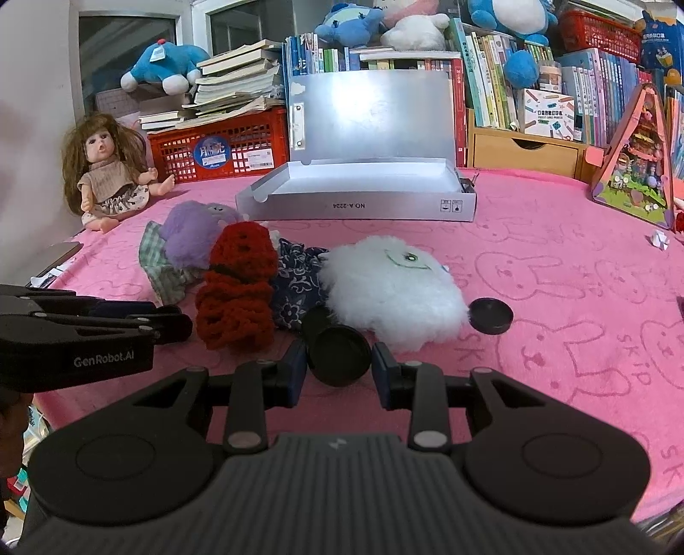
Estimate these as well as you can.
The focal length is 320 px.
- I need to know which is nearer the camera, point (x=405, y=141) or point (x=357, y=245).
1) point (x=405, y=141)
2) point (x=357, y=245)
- 2)
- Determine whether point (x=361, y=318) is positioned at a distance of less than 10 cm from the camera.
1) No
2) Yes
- 1)
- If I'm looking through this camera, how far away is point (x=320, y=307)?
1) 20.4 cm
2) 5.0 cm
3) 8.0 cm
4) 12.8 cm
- 1)
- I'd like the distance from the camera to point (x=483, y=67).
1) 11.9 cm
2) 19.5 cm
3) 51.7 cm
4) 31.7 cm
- 3)
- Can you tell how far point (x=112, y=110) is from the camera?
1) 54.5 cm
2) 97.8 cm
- 1)
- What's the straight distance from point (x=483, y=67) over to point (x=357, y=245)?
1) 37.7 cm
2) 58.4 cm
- 2)
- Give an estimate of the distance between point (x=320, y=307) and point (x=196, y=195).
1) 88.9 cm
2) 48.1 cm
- 2)
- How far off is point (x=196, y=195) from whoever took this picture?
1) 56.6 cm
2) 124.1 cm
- 1)
